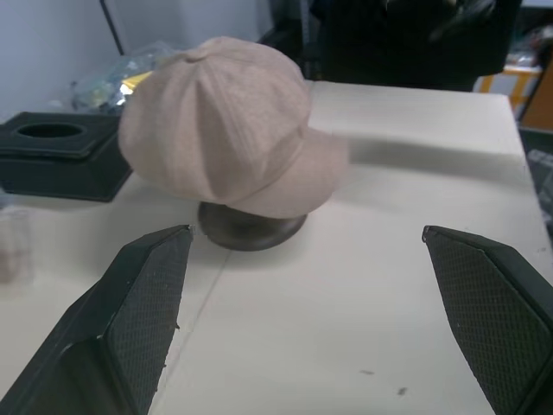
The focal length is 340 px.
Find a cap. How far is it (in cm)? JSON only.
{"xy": [225, 122], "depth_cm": 28.5}
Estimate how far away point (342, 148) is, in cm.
37.9
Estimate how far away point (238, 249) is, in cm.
43.3
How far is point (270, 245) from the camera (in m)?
0.43
